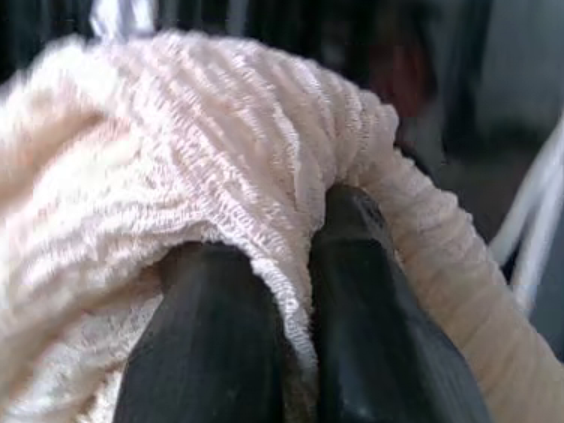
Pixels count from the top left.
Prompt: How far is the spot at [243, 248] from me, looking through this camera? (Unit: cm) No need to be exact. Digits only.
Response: 7

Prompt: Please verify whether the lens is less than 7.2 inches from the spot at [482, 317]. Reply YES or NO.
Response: YES

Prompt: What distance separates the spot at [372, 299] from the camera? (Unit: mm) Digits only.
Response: 65

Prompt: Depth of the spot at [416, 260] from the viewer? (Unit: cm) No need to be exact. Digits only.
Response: 10

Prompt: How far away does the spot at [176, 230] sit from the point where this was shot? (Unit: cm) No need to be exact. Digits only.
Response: 7

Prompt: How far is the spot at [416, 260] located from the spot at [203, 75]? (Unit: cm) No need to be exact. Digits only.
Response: 5

